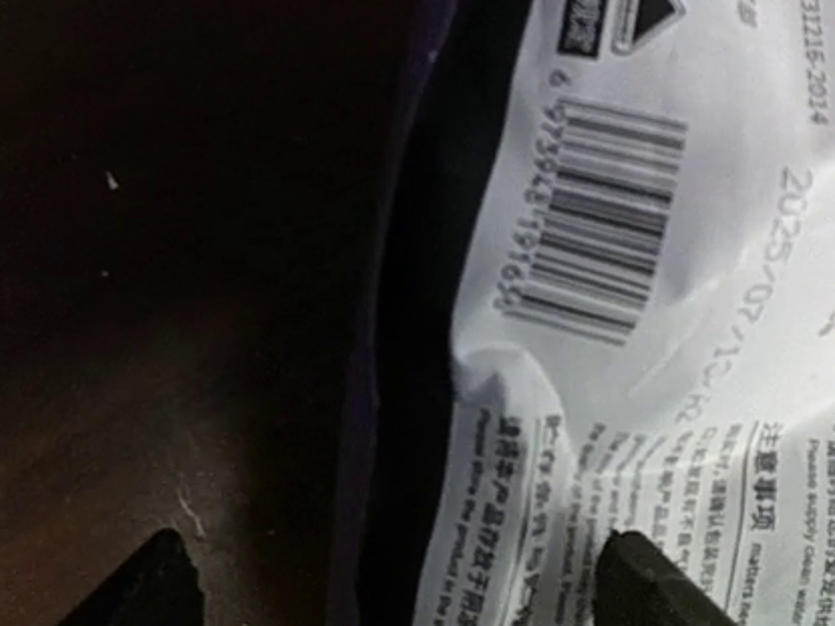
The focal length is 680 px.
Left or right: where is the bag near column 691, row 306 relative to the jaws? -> Going by the photo, right.
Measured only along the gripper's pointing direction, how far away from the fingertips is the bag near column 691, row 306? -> Close to 0.008 metres.
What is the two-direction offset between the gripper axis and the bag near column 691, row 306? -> Go 0.038 metres right and 0.042 metres up.
